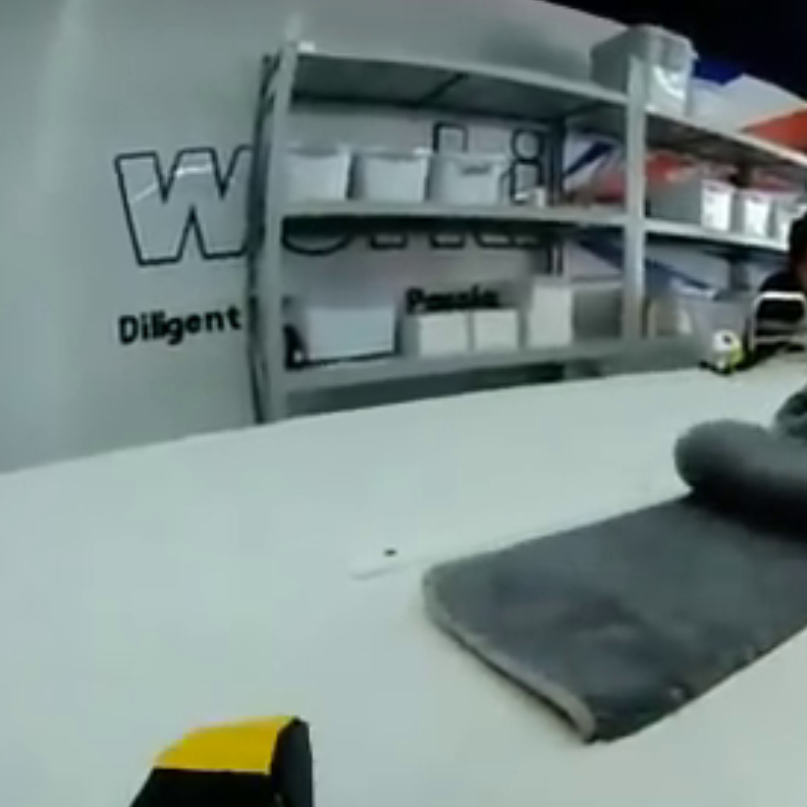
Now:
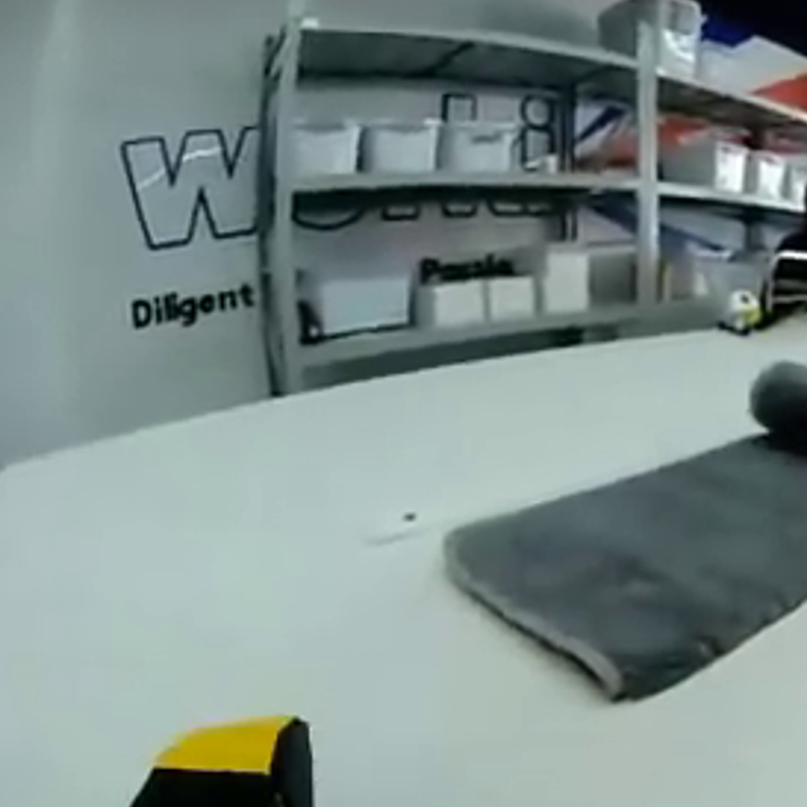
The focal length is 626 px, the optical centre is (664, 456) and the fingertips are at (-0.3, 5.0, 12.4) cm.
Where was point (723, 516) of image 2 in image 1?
[698, 560]
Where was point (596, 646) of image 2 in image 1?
[570, 689]
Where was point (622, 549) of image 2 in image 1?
[599, 590]
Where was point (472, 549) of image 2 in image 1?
[451, 587]
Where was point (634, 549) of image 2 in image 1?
[611, 591]
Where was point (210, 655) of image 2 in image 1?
[195, 675]
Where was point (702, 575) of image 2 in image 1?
[676, 619]
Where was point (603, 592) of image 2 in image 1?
[578, 635]
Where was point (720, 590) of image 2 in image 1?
[694, 634]
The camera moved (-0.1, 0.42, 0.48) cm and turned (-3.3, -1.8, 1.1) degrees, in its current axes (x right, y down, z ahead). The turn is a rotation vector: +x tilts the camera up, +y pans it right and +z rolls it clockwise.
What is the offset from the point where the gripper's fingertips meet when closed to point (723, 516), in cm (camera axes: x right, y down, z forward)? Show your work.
Match in image 1: (698, 560)
Lens distortion: small
Without the rotation = (698, 560) rotated by (3.3, 1.8, -1.1) degrees = (719, 523)
Disparity in y = 523 − 516 = 7 px, too small to triangulate
Estimated depth ≈ 37.3 cm
Right of the camera = (x − centre x) × depth ÷ focal length = (723 − 664) × 37.3 ÷ 626 = 3.5 cm
Down from the camera = (y − centre y) × depth ÷ focal length = (516 − 456) × 37.3 ÷ 626 = 3.6 cm
From the fingertips = (right, down, depth) − fingertips = (3.5, 3.6, 37.3) − (-0.3, 5.0, 12.4) = (3.8, -1.4, 24.9) cm
Would closing now pinch that exact spot? no
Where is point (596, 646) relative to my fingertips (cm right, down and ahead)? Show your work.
Match in image 1: (570, 689)
Lens distortion: small
Without the rotation = (570, 689) rotated by (3.3, 1.8, -1.1) degrees = (596, 649)
Disparity in y = 649 − 646 = 3 px, too small to triangulate
Estimated depth ≈ 24.0 cm
Right of the camera ≈ -2.7 cm
Down from the camera ≈ 7.6 cm
From the fingertips = (right, down, depth) − fingertips = (-2.7, 7.6, 24.0) − (-0.3, 5.0, 12.4) = (-2.4, 2.6, 11.6) cm
Would closing now pinch that exact spot? no
